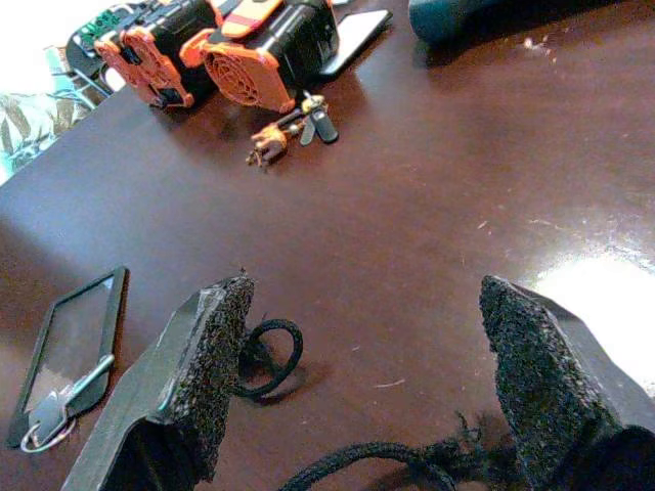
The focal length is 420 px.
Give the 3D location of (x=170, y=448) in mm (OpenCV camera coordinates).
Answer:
(-27, 35, 70)

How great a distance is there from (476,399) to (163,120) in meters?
0.469

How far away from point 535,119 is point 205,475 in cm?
22.8

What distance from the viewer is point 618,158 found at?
185mm

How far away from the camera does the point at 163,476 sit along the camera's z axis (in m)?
0.070

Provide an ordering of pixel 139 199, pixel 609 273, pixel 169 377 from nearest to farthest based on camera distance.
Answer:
pixel 169 377 < pixel 609 273 < pixel 139 199

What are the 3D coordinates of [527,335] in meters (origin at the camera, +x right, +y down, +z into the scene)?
(0.042, 0.020, 0.087)

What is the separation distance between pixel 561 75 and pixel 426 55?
108mm

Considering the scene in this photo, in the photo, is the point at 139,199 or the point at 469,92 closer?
the point at 469,92

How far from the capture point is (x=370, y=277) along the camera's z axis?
0.202 meters

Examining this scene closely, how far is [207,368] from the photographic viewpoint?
0.079 metres

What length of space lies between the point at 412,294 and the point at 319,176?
124 millimetres

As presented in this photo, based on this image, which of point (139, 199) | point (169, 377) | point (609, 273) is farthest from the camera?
point (139, 199)

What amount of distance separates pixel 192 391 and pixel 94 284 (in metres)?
0.285

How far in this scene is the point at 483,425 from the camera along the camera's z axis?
133 millimetres

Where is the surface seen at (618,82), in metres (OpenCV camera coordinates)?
(0.151, -0.082, 0.215)

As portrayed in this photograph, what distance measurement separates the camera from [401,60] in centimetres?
32.5

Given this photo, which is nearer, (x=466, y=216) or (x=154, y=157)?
(x=466, y=216)

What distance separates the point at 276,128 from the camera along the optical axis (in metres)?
0.326

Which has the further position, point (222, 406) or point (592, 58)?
point (592, 58)

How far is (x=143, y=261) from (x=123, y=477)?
0.884 ft

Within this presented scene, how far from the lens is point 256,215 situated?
0.284 m

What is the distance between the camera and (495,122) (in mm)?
236
